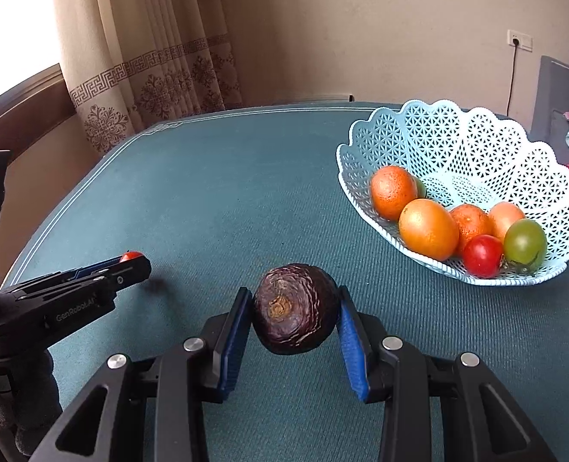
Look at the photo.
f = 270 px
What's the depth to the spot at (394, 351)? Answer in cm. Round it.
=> 7
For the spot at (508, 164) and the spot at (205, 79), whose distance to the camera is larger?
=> spot at (205, 79)
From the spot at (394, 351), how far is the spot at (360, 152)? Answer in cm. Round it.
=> 18
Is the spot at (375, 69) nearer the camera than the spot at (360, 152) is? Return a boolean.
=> False
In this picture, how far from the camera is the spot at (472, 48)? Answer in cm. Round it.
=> 83
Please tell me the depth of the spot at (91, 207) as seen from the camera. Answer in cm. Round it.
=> 31
